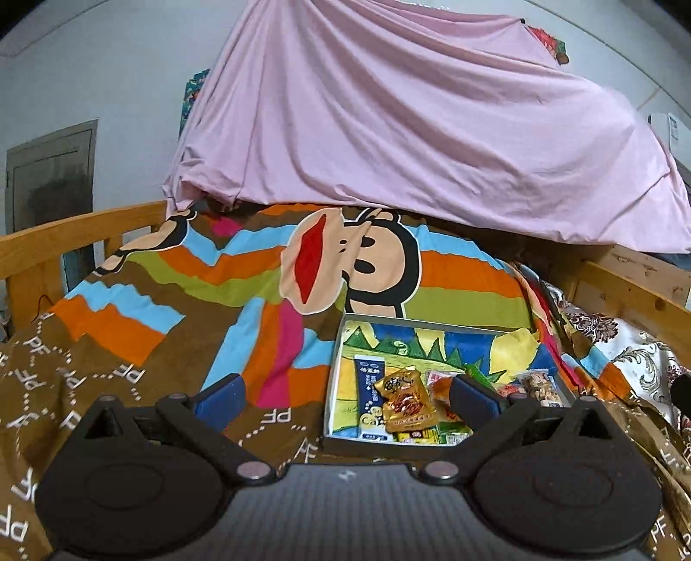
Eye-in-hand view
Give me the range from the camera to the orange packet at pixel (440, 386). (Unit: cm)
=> 39.0 cm
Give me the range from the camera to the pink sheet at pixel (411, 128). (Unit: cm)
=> 69.5 cm
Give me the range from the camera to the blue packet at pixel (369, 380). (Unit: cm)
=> 40.9 cm
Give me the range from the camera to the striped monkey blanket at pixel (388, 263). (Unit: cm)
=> 60.3 cm
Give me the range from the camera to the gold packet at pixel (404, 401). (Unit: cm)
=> 36.0 cm
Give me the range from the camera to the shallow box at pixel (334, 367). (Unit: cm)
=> 40.0 cm
